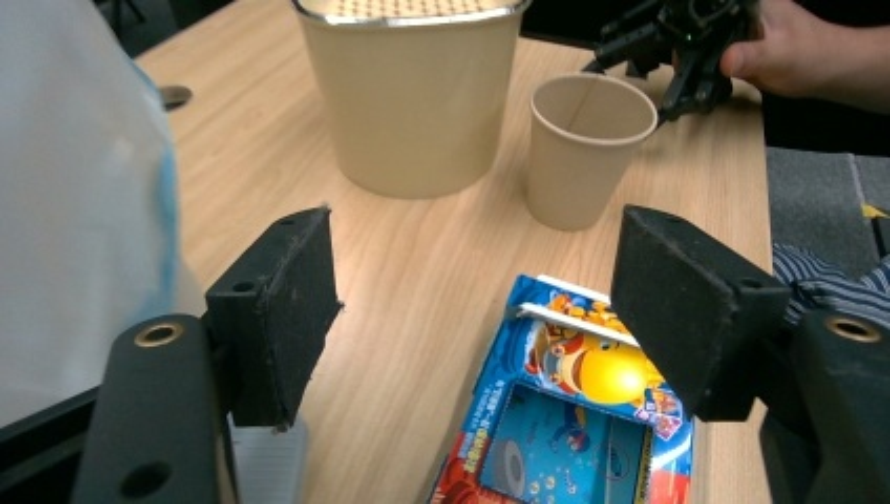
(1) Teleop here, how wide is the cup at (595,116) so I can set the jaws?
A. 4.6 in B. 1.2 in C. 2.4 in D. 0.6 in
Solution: C
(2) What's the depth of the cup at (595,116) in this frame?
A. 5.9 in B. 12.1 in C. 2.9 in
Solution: B
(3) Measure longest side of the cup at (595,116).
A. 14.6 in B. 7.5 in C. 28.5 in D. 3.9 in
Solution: D
